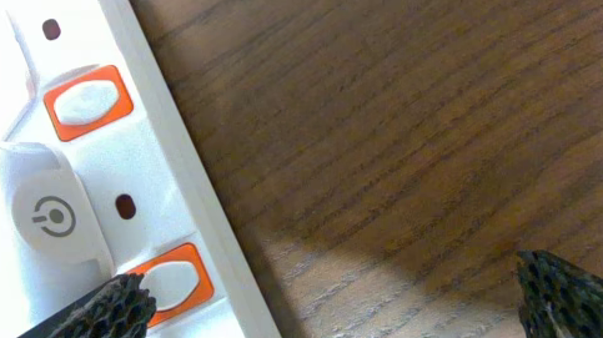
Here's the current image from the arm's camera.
1. relative position of the socket at pixel <59, 200> wrt fingertips in gripper coords
The socket at pixel <59, 200> is 56 millimetres to the left, 25 millimetres up and 3 millimetres forward.
2. If I wanted my jaws lined up with the orange switch at pixel <171, 280>, how far would I slide sideways?
Around 37 millimetres to the left.
3. If we only count the gripper's forward direction, how far is the orange switch at pixel <171, 280> from the fingertips?
Approx. 9 millimetres.
